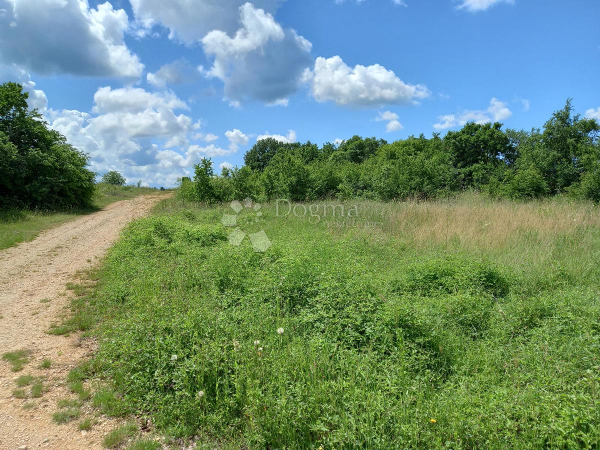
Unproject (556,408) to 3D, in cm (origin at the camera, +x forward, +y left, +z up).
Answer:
(229, -189, -135)

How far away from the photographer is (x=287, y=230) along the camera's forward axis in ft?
33.8

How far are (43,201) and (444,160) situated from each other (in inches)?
1003

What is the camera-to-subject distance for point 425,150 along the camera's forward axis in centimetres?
3359

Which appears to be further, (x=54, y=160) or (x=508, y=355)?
(x=54, y=160)

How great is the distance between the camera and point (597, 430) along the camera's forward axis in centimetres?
207

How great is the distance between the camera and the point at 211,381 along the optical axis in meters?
3.14

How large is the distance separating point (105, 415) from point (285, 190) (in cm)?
1495

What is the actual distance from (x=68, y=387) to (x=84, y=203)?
21.3 meters

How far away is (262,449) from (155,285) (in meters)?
3.97

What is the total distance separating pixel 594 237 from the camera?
7695 millimetres

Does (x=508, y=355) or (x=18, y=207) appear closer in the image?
(x=508, y=355)

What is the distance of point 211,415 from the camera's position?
9.21 feet

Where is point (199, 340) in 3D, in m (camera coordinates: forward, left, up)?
(3.56, 1.14, -1.31)

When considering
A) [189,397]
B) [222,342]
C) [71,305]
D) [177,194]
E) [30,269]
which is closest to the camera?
[189,397]

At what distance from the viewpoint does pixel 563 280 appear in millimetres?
5348

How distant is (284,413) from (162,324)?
205 cm

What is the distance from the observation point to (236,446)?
8.53 feet

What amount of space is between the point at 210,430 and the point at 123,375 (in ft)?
4.23

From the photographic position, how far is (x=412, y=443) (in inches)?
88.7

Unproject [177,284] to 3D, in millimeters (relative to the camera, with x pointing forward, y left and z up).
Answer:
(5707, 2246, -1084)

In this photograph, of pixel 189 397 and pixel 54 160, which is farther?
pixel 54 160

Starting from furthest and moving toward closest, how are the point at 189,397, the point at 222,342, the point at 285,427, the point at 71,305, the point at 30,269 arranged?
the point at 30,269 → the point at 71,305 → the point at 222,342 → the point at 189,397 → the point at 285,427
